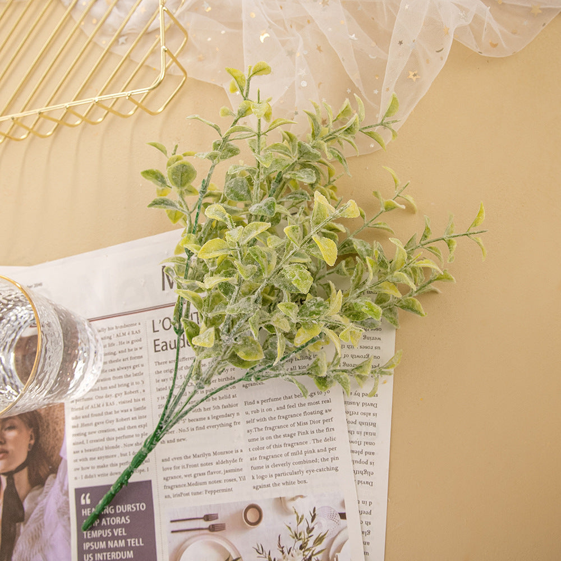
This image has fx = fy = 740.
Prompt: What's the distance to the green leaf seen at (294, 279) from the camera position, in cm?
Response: 38.6 cm

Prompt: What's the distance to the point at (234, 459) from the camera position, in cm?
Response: 53.4 cm

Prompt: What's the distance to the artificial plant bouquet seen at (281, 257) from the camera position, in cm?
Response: 42.8 cm

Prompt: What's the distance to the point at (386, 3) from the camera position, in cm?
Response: 52.0 cm

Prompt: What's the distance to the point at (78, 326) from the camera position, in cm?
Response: 54.0 cm

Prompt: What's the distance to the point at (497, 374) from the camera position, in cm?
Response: 51.3 cm

